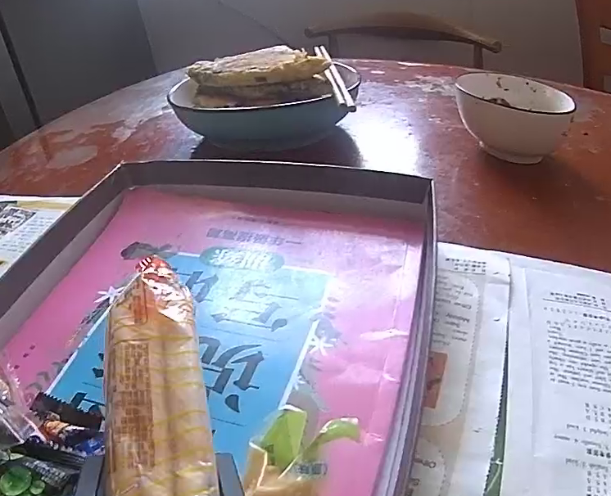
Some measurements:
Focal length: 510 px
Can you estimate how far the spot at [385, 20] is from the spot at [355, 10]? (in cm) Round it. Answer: 8 cm.
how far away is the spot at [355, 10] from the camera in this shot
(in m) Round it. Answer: 1.22 m.
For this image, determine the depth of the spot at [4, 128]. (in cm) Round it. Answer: 82 cm.
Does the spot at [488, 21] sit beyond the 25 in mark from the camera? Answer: Yes.
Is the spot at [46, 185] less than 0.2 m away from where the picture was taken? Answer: No.
